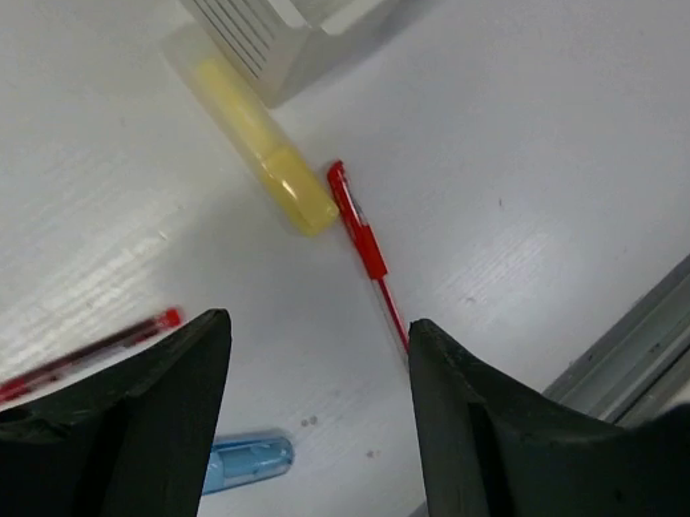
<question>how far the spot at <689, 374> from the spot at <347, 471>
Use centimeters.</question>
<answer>About 23.7 centimeters.</answer>
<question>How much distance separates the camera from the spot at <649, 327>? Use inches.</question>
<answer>About 13.3 inches.</answer>
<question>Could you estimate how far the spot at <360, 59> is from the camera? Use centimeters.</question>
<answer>About 28.2 centimeters.</answer>
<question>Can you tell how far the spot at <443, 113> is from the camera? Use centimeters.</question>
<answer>About 29.6 centimeters.</answer>
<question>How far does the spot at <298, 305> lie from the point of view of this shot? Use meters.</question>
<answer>About 0.277 meters.</answer>
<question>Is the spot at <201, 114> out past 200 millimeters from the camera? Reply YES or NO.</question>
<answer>YES.</answer>
